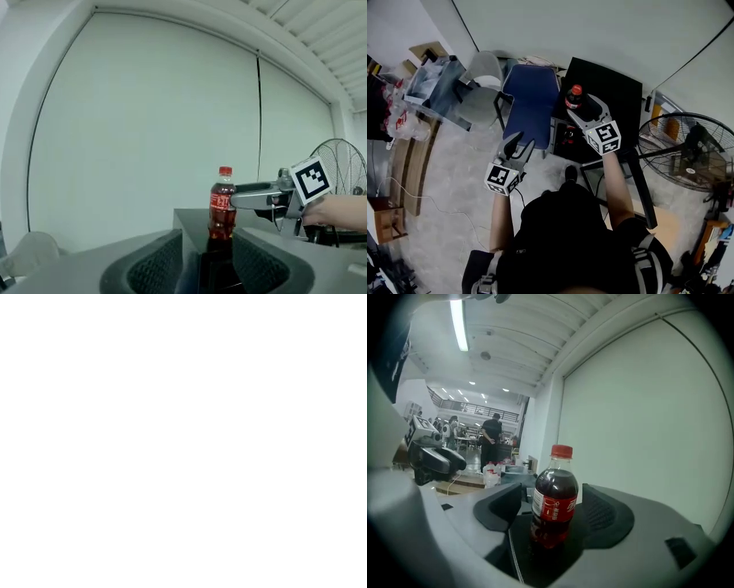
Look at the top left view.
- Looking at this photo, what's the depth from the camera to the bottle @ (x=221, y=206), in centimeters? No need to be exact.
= 25
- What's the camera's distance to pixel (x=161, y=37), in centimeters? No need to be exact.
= 105
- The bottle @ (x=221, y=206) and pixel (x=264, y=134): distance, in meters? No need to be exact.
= 1.09
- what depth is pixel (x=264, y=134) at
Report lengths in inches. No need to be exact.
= 43
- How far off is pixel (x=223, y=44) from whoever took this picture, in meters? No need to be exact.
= 1.18
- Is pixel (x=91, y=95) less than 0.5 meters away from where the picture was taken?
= no
